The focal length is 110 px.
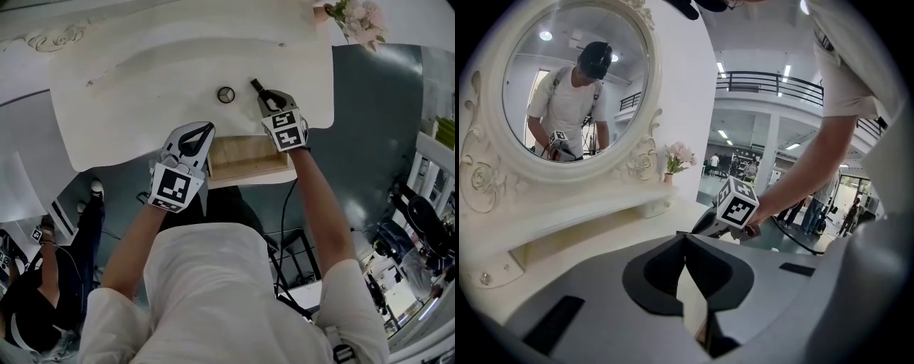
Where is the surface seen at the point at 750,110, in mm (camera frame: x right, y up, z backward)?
(1594, 1758, -2035)

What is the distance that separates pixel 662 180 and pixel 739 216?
1.370ft

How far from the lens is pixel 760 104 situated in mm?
1887

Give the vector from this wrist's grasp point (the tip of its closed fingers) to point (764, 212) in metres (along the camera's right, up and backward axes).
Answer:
(0.181, -0.016, -0.102)

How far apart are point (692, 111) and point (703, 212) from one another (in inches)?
24.55

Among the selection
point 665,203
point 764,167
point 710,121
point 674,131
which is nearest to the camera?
point 665,203

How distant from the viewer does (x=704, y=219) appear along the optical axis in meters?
0.300

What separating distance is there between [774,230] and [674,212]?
223.5 cm

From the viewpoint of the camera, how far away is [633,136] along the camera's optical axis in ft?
1.078

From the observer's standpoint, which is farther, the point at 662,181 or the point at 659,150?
the point at 662,181

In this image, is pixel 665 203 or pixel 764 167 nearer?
pixel 665 203

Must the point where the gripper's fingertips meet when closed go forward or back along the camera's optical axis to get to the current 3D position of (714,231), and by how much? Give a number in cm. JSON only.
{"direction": "forward", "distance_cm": 13.2}

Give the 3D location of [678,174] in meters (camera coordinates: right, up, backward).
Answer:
(-0.038, 0.052, -0.667)

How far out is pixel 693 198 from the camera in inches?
42.38

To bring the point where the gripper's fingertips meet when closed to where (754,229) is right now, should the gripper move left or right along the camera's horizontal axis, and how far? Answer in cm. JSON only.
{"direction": "right", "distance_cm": 17.0}

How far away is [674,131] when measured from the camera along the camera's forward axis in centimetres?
51.9

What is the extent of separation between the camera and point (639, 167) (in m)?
0.389

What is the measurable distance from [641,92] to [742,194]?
0.468m

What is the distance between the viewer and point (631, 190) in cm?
36.9

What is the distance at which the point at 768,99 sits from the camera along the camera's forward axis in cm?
171.8

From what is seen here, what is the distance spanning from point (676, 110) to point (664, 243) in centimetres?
58.6

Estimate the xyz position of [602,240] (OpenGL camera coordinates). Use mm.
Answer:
(-220, -155, -225)

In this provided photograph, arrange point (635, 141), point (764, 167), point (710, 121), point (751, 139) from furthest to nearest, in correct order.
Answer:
point (751, 139) → point (764, 167) → point (710, 121) → point (635, 141)

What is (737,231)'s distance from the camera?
0.219 meters

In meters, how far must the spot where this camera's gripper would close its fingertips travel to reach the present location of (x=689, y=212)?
0.360

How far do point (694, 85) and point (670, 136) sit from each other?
42.3 cm
